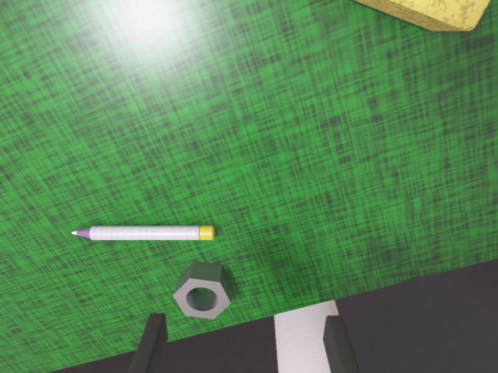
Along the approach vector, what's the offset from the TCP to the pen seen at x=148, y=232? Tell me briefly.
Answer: 9.4 centimetres more.
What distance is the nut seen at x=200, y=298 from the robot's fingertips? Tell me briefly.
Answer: 13.1 centimetres from the fingertips.
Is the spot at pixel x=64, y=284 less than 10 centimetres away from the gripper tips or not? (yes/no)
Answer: No.
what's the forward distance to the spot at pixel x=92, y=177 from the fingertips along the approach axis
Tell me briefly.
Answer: 10.3 centimetres along the approach axis.
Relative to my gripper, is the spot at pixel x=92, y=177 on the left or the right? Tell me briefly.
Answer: My answer: left.
